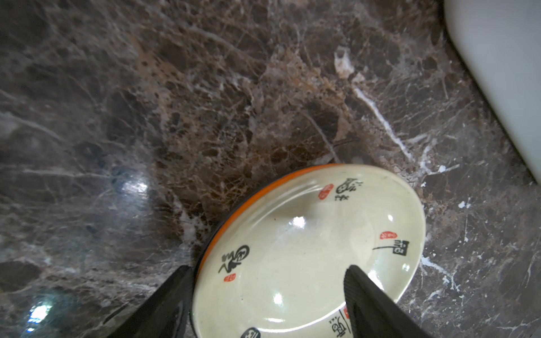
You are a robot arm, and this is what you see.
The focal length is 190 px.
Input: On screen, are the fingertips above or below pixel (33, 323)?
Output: above
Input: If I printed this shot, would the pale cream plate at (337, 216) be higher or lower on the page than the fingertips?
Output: higher
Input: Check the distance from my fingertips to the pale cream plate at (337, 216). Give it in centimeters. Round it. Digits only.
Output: 6
